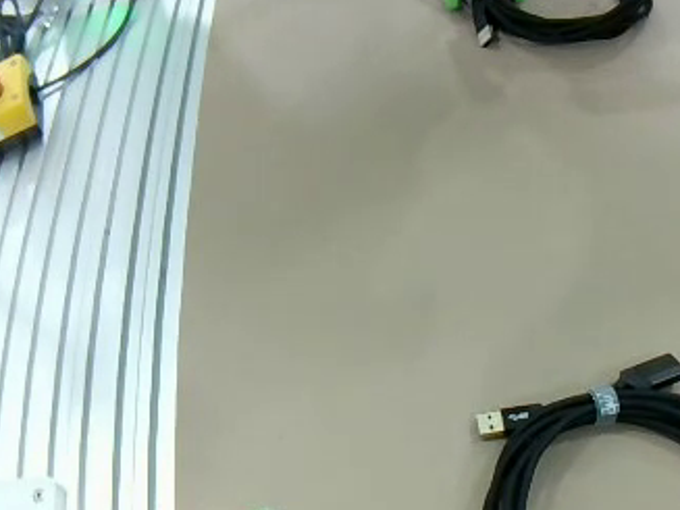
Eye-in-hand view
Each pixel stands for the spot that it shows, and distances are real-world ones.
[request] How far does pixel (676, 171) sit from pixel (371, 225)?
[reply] 190 mm.
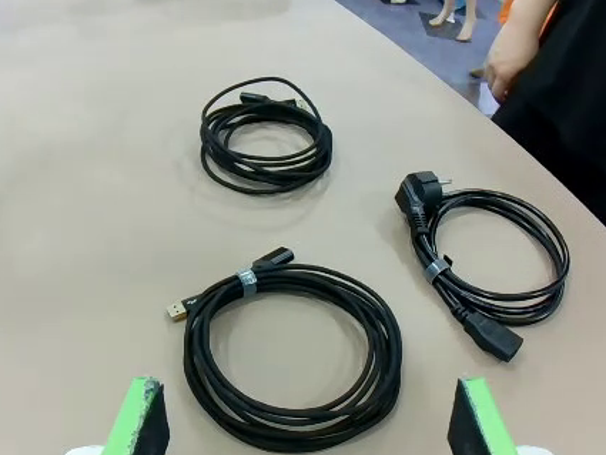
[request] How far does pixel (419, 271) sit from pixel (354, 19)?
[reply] 519 mm.
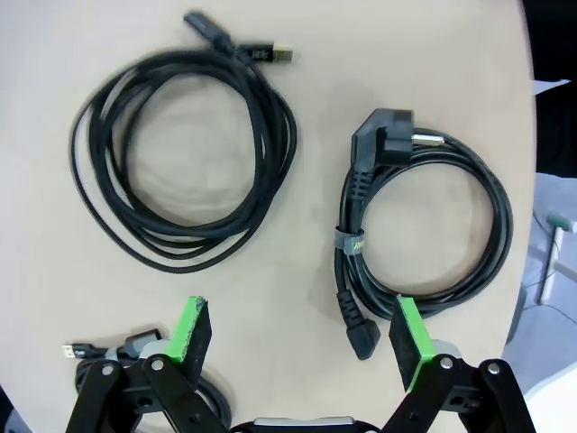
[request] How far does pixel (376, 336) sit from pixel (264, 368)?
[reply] 98 mm.
